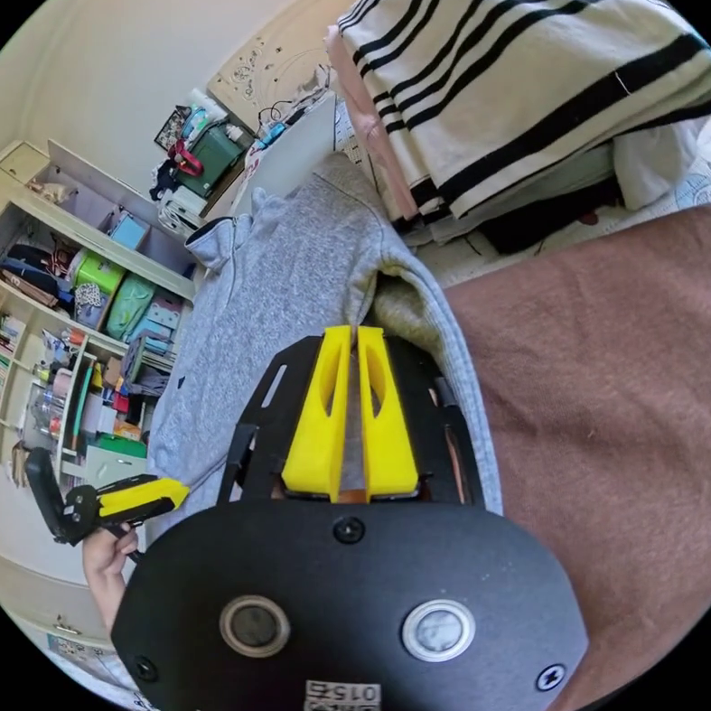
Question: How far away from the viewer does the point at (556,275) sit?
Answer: I'd say 14.5 centimeters.

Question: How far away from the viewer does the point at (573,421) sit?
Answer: I'd say 12.4 centimeters.

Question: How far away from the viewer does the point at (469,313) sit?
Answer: I'd say 18.2 centimeters.

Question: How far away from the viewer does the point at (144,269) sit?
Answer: I'd say 235.8 centimeters.

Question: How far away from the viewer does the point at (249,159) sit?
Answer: I'd say 161.6 centimeters.

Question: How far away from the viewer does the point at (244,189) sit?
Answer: I'd say 127.4 centimeters.

